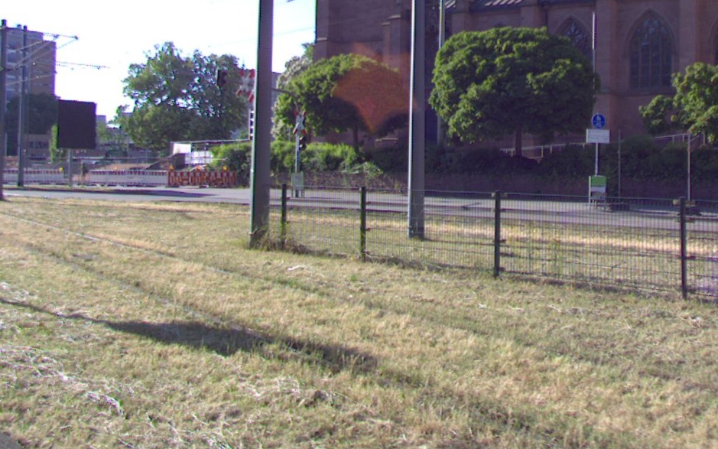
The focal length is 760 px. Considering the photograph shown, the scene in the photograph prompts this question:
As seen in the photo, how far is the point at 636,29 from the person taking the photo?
1724 inches

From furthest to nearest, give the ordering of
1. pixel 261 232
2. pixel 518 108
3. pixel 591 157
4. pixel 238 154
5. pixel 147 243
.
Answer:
pixel 238 154 → pixel 518 108 → pixel 591 157 → pixel 261 232 → pixel 147 243

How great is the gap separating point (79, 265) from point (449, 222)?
11.0 metres

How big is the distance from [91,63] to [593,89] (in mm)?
22791

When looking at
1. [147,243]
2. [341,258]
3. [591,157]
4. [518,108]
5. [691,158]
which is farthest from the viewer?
[518,108]

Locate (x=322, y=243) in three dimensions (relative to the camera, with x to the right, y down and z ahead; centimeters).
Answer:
(-63, 33, 1424)

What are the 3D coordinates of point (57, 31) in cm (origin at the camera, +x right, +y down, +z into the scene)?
(-1297, -821, 3452)

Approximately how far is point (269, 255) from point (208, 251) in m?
1.40

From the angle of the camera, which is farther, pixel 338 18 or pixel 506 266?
pixel 338 18

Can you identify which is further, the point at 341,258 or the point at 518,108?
the point at 518,108

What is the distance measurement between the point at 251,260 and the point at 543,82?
2330cm

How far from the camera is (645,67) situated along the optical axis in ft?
143

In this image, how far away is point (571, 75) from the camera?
1271 inches

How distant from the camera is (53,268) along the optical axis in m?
10.8

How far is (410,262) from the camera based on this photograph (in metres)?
11.3

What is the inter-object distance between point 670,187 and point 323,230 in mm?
18338

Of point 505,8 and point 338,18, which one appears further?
point 338,18

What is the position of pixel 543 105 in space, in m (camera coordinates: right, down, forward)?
(8.05, -5.00, 32.35)

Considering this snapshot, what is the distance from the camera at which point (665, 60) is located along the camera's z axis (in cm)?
4305

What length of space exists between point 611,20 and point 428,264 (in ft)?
123

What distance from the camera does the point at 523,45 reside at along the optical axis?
34451 mm

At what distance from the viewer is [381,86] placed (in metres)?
42.7

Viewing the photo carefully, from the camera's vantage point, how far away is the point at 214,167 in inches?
2129
